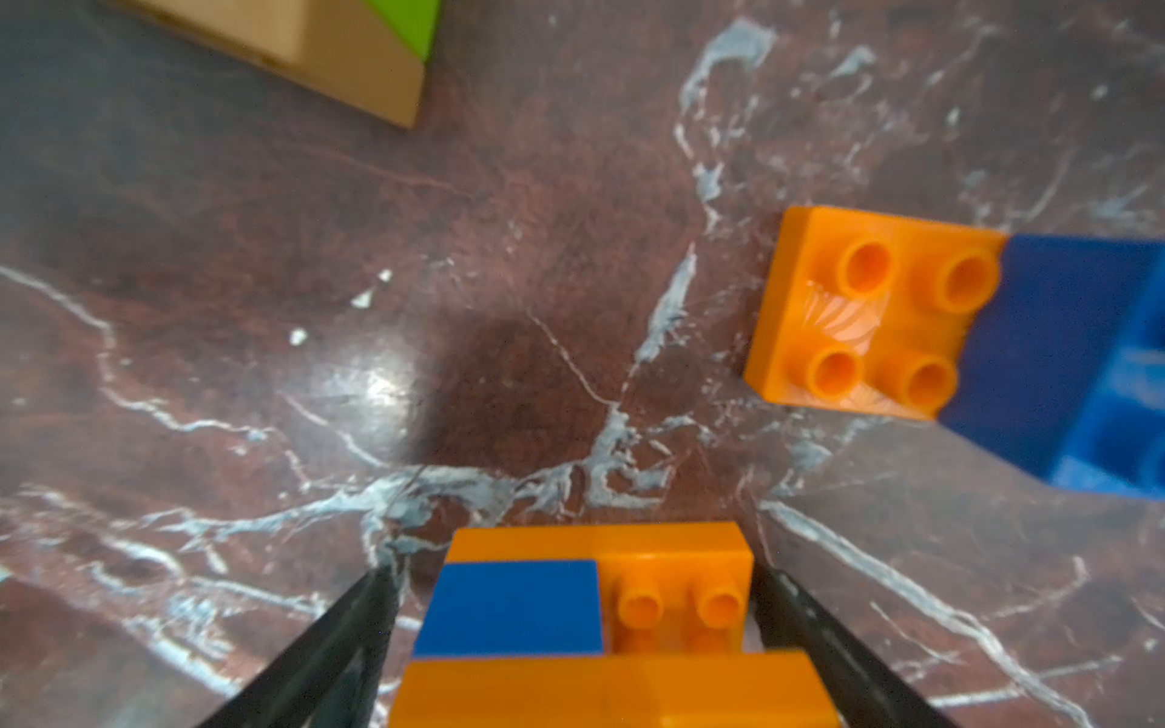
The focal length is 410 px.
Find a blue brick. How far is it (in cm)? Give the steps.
Position in the image: (503, 608)
Edges: (427, 610), (600, 607)
Apparent size = sqrt((600 - 427)^2 + (610 - 607)^2) = 173 px
True size ≈ 3.1 cm
Distance from the camera = focal length * true size / apparent size = 410 * 3.1 / 173 = 7.3 cm
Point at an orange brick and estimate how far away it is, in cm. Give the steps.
Position in the image: (880, 286)
Edges: (860, 412), (888, 215)
Apparent size = sqrt((888 - 860)^2 + (412 - 215)^2) = 199 px
True size ≈ 3.2 cm
Distance from the camera = focal length * true size / apparent size = 410 * 3.2 / 199 = 6.6 cm
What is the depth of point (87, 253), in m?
0.076
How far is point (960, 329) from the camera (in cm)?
7.0
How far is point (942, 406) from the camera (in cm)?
7.3
